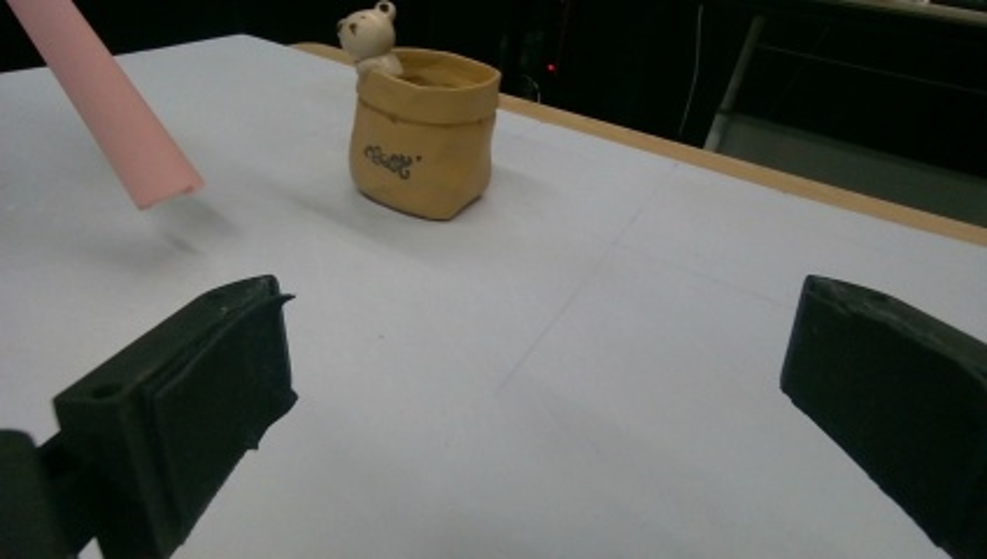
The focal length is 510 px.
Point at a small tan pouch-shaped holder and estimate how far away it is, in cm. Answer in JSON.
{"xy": [427, 110], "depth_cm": 25.3}
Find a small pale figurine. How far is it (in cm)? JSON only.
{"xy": [364, 29], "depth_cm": 24.9}
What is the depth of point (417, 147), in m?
0.266
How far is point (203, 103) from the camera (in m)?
0.405
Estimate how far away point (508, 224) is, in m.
0.297
